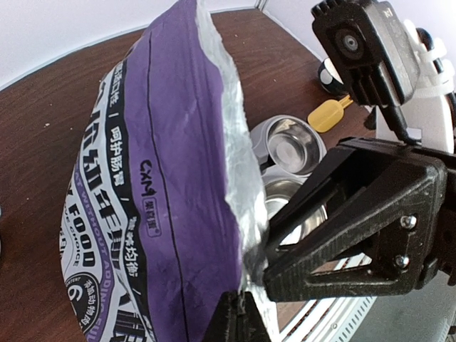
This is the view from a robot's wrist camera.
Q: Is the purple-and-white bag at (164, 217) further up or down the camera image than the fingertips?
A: The purple-and-white bag at (164, 217) is further up in the camera image.
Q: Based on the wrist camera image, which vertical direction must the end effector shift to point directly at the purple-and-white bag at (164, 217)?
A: Should be up.
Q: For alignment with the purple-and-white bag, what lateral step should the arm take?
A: Roughly 3.5 cm left for the purple-and-white bag.
